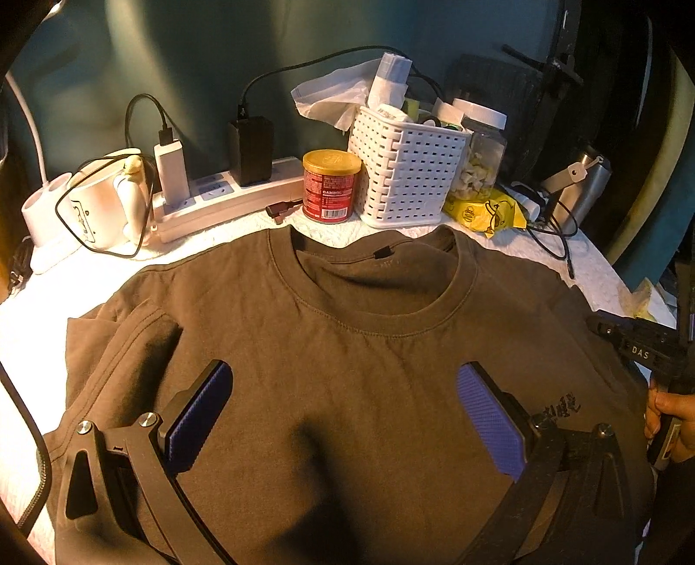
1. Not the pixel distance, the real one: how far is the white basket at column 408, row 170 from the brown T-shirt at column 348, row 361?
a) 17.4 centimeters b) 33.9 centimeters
a) 17.4 centimeters
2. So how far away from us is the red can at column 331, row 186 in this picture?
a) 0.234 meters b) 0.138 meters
a) 0.234 meters
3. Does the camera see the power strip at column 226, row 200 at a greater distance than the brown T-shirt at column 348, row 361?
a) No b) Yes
b) Yes
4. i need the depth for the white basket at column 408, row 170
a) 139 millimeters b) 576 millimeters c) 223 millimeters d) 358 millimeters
c) 223 millimeters
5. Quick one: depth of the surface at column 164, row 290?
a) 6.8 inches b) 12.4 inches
a) 6.8 inches
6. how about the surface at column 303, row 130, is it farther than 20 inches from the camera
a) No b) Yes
a) No
